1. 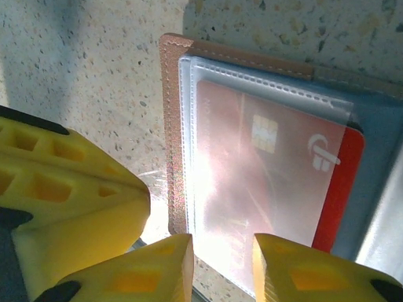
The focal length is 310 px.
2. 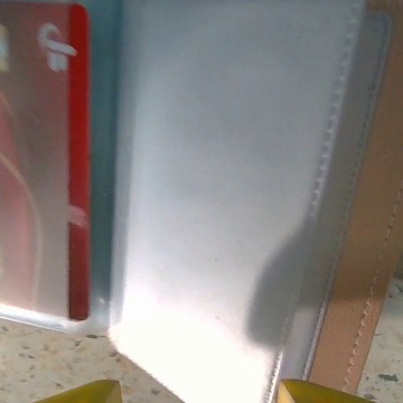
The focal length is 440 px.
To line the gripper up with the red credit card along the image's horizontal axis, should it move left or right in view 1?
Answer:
Right.
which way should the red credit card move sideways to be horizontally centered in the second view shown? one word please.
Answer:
Right.
